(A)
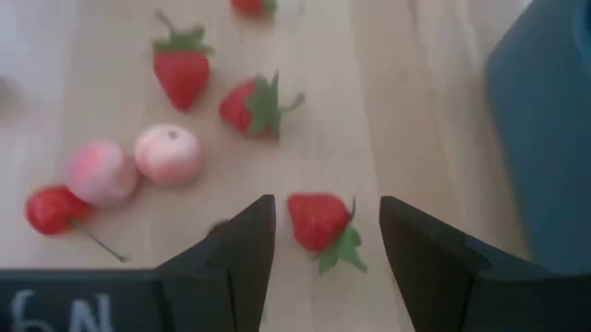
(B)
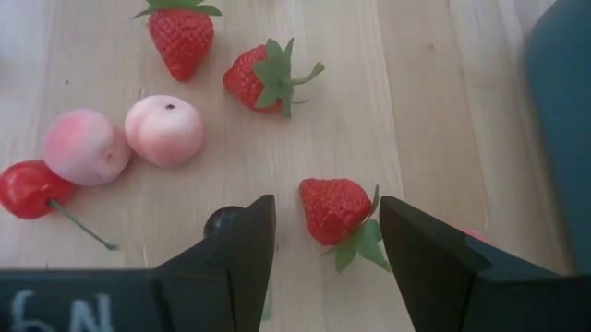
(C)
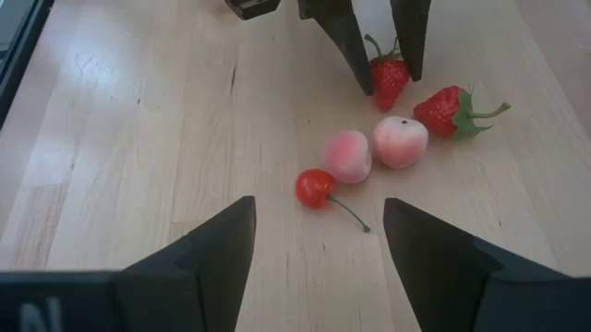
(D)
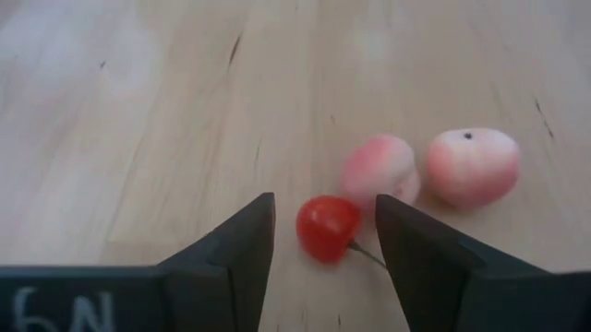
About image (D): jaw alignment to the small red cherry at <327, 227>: Right: 2 millimetres, down: 6 millimetres.
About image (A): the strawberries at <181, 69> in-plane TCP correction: Left: 75 millimetres, up: 47 millimetres.
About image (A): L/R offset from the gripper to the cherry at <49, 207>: Left: 131 millimetres.
